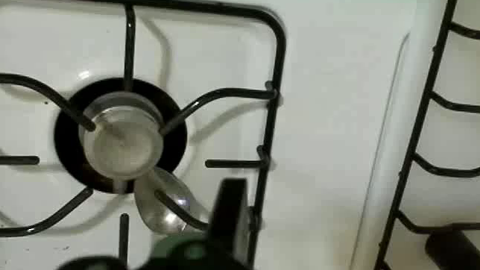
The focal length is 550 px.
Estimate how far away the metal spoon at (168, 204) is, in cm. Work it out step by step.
Real size: about 4.5 cm
Edge pixels: (145, 224), (189, 188)
Size in pixels = sqrt((189 - 145)^2 + (224 - 188)^2) = 57 px
Depth = focal length * real size / size in pixels = 550 * 4.5 / 57 = 43.4 cm
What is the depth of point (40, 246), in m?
0.457
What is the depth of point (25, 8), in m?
0.372
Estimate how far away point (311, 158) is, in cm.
46.8
